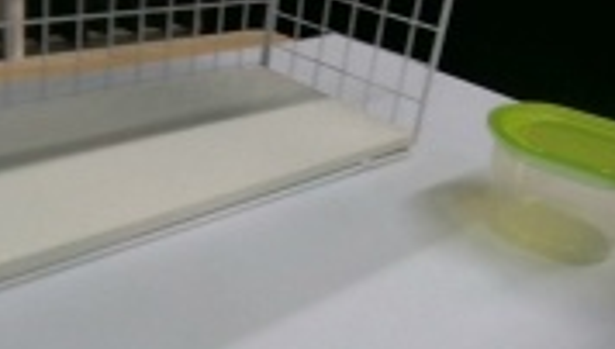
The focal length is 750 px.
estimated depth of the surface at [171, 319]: 0.322 meters
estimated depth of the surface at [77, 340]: 0.298 meters
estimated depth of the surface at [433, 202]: 0.477 meters
